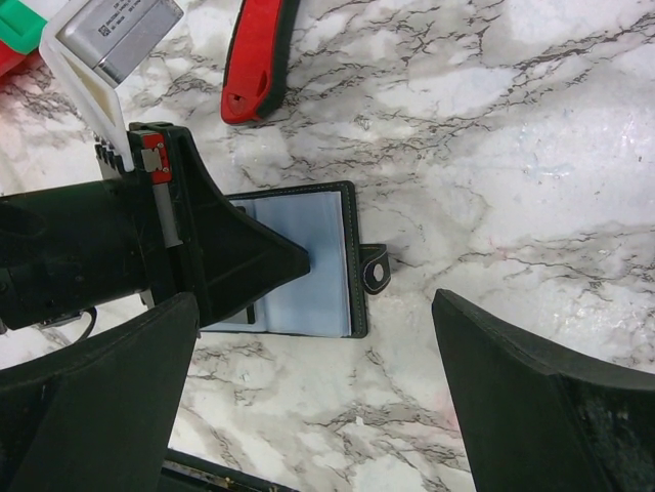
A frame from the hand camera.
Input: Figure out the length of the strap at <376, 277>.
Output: 0.032 m
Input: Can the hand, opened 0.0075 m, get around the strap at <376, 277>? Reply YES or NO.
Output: NO
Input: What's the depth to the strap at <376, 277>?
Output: 0.244 m
